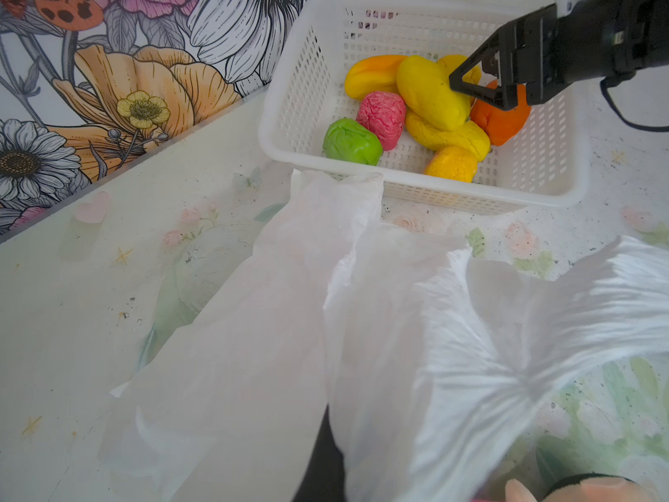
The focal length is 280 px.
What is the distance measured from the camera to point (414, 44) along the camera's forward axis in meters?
0.401

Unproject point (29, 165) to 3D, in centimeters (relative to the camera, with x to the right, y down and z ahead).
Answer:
(-42.2, -11.1, 40.7)

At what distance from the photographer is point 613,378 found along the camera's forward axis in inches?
11.96

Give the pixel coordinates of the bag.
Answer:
[391, 347]

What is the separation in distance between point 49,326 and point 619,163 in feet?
2.640

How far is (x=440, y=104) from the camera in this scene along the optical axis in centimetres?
34.0

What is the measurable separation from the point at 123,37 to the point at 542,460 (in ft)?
2.159

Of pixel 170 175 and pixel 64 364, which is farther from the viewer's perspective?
pixel 170 175

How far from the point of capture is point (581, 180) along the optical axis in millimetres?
266

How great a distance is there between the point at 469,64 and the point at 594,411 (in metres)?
0.371

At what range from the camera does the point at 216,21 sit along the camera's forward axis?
0.391 m

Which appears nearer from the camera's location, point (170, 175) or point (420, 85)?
point (420, 85)

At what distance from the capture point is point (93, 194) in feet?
1.453

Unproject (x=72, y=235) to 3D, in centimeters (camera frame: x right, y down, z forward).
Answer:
(-37.6, -2.2, 42.5)

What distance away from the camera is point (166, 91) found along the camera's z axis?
427mm

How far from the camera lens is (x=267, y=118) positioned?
32.7 centimetres

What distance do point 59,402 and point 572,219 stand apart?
67.8cm

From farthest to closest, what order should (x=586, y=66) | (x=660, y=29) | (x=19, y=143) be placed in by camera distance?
1. (x=19, y=143)
2. (x=586, y=66)
3. (x=660, y=29)
